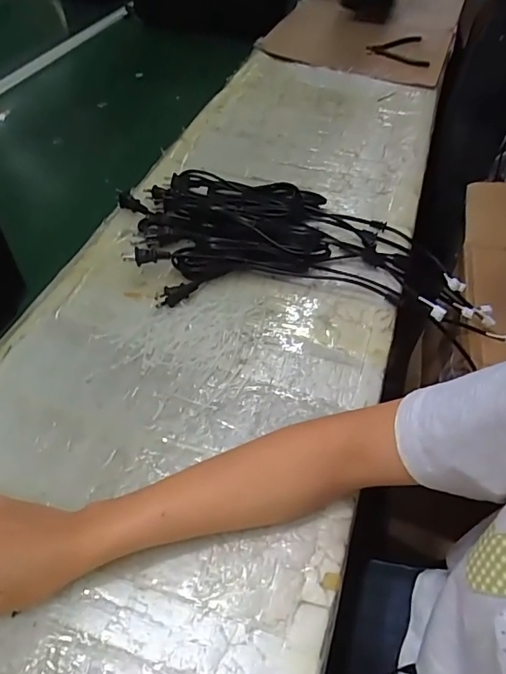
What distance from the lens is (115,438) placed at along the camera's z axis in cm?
48.2

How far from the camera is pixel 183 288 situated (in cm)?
59.8

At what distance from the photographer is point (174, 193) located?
71.5 cm

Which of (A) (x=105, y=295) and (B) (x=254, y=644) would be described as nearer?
(B) (x=254, y=644)

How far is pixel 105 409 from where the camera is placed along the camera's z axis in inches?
19.84

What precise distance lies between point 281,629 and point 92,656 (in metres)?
0.143

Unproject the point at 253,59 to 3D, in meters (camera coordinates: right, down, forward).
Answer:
(0.001, -0.602, 1.069)

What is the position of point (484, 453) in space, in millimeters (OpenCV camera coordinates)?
(156, 79, 333)

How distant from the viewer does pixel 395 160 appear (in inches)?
32.95

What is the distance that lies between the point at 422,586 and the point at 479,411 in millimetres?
308

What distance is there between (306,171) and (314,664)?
680 mm

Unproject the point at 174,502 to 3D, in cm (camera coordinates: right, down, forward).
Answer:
(-6.3, 13.3, 39.4)

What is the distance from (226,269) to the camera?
628 mm

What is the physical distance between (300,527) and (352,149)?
2.191 feet

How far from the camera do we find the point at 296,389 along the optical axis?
53.0 centimetres

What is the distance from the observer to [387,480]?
40.4cm

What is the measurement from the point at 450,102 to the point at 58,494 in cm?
111.4

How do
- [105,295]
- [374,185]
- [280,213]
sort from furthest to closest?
[374,185] → [280,213] → [105,295]

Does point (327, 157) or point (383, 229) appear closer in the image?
point (383, 229)

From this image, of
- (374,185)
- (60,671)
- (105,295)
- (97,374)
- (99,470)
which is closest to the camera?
(60,671)

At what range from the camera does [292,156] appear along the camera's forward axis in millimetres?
834

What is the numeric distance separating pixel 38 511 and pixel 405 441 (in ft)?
0.988

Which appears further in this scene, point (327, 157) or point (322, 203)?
point (327, 157)
